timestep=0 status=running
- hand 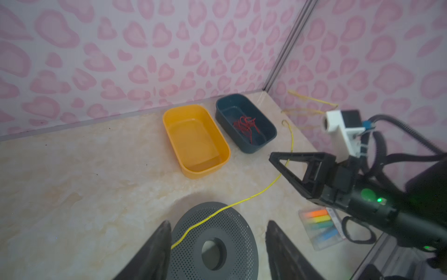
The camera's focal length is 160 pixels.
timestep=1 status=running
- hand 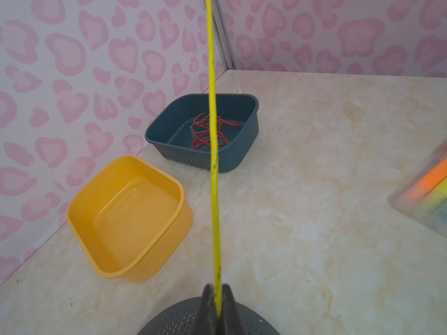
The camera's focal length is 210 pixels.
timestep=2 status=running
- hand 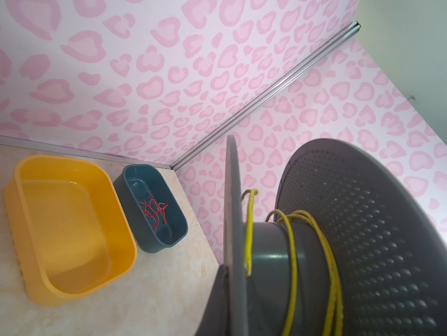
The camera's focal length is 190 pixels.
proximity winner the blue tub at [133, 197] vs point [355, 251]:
Point [355, 251].
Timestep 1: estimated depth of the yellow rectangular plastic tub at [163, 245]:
300mm.
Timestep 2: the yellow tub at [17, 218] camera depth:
301mm.
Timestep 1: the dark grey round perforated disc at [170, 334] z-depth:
202mm.
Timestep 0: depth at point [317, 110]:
706mm.
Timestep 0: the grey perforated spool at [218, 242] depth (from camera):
368mm.
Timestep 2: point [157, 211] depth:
622mm.
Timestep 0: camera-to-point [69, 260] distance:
323mm.
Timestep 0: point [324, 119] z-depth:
262mm.
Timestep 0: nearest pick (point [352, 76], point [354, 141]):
Point [354, 141].
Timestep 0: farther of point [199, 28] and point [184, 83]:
Point [184, 83].
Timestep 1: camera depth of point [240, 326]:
69mm.
